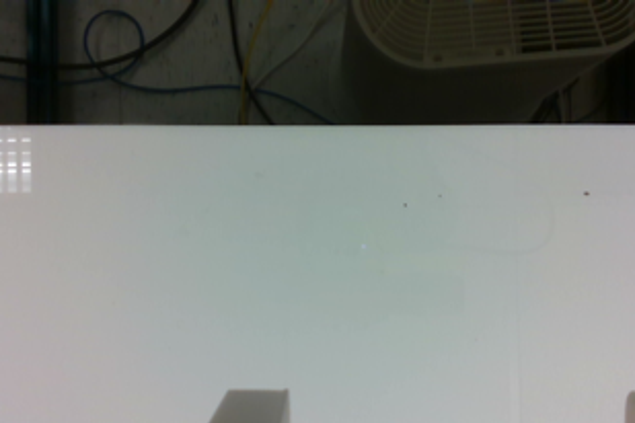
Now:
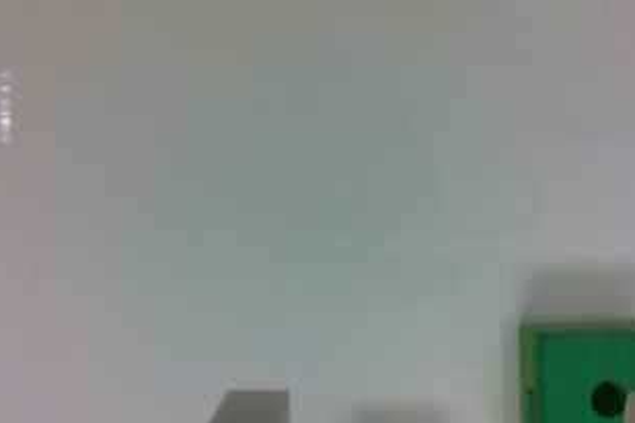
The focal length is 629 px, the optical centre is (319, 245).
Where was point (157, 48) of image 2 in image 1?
[222, 274]
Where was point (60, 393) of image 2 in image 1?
out of view
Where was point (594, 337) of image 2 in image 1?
out of view
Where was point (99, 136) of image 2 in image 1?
[162, 362]
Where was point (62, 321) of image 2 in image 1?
out of view
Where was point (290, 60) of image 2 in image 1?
[354, 287]
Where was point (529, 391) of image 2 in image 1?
out of view
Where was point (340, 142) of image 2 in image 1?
[403, 370]
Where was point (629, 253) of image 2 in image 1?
out of view
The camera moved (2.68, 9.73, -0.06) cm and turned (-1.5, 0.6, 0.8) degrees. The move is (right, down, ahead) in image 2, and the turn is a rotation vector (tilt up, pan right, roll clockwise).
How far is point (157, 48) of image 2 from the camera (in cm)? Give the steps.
Same point in image 1: (222, 274)
Lens distortion: small
Without the rotation = (222, 274) rotated by (1.5, -0.6, -0.8) degrees = (216, 259)
Shift in y = 259 - 48 = 211 px
Pixels from centre = 259 - 245 = 14 px
Depth = (focal length * move down - pixels from centre * move ahead) / shift = (629 * 9.73 - 14 * (-0.06)) / 211 = (6120.17 - (-0.84)) / 211 = 6121.01 / 211 = 29.0 cm
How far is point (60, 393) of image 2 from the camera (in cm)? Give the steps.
Same point in image 1: out of view, so can't triangulate
Depth: about 29.3 cm
